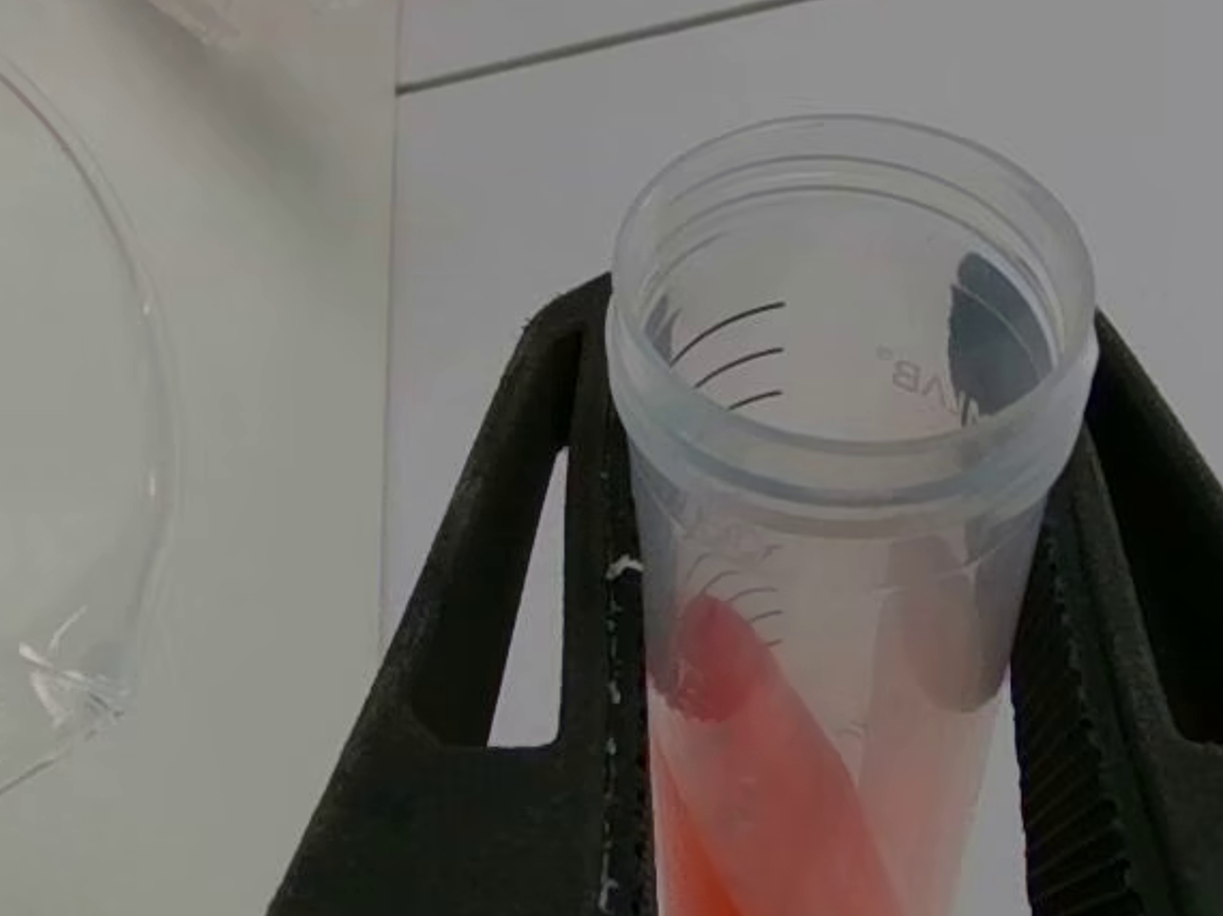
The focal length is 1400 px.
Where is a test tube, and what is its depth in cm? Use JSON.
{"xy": [846, 535], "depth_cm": 9.3}
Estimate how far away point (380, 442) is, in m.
0.422
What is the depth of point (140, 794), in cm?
29.9
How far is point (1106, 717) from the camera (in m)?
0.084
